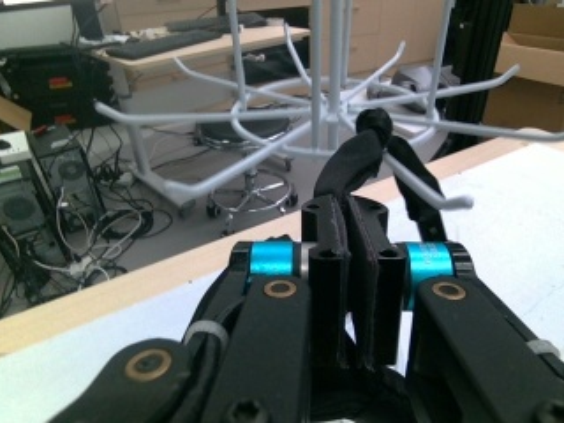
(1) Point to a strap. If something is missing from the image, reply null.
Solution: <367, 159>
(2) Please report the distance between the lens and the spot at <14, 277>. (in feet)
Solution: Around 4.4 ft.
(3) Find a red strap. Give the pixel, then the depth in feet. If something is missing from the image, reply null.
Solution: null
